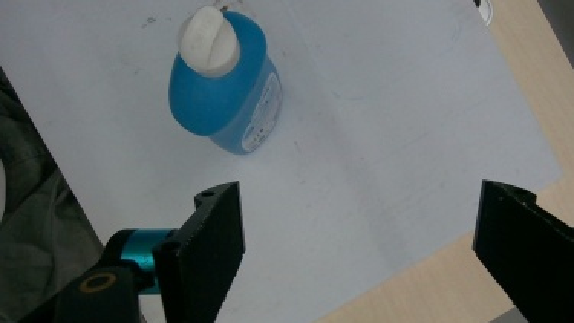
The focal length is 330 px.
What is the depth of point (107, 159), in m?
0.36
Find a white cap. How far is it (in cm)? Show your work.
Location: (208, 42)
Endpoints: (188, 63), (230, 26)
Apparent span = √((230 - 188)² + (63 - 26)²) = 56 px
Physical span ≈ 3.0 cm
Distance from the camera = focal length · physical span / apparent span = 330 · 3.0 / 56 = 17.7 cm
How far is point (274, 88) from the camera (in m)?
0.30
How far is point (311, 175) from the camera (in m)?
0.38
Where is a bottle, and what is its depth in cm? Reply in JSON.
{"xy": [224, 84], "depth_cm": 20.3}
